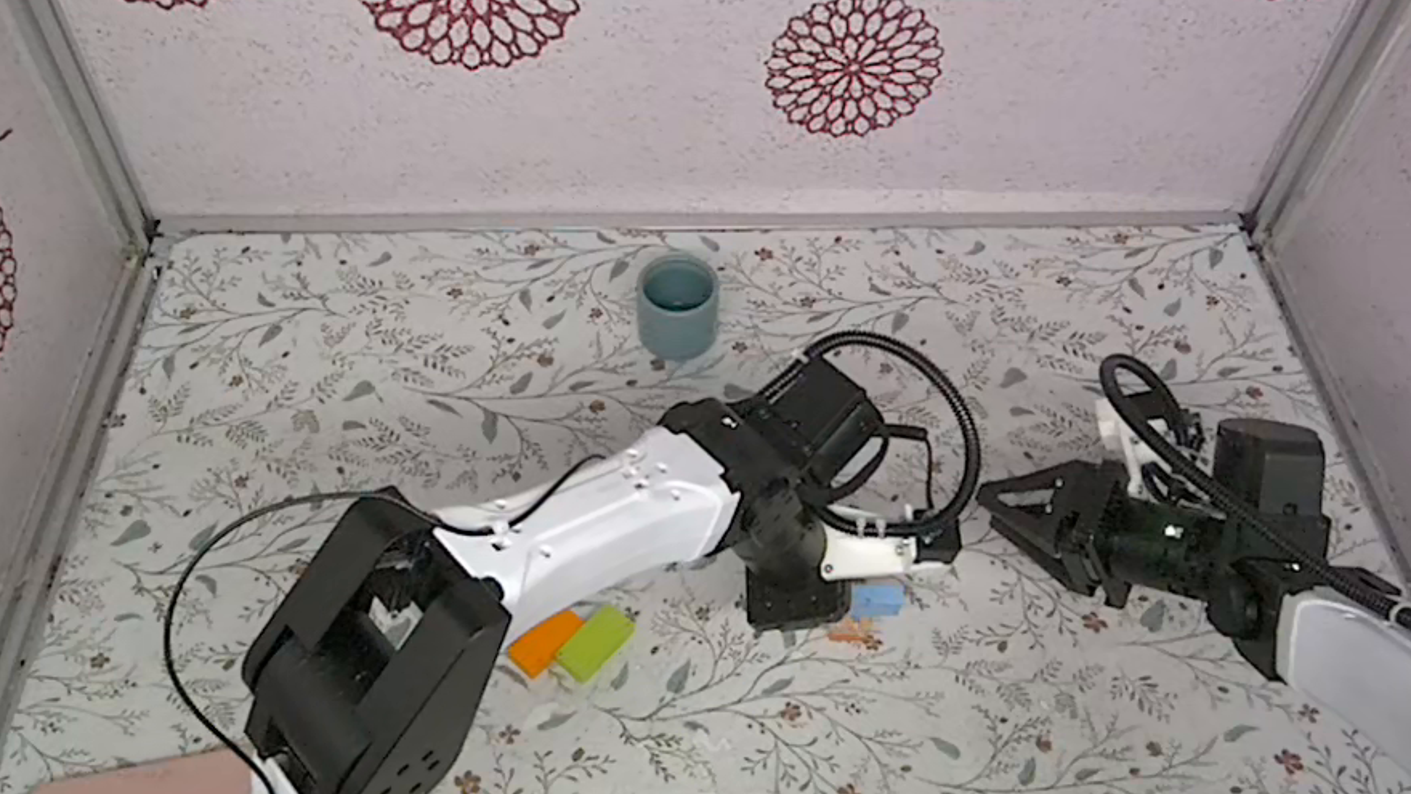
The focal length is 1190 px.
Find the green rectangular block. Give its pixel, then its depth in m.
(602, 634), 0.953 m
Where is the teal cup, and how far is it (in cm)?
(679, 308), 109.2 cm
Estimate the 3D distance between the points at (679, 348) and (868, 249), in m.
0.249
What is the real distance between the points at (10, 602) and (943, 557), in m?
0.779
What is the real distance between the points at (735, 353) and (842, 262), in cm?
16.6
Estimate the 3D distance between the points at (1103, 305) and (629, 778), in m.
0.657
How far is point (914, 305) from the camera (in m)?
1.178
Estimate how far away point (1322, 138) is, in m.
1.175
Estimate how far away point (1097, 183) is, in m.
1.260
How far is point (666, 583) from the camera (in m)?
0.985
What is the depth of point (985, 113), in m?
1.198
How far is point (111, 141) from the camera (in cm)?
118.6
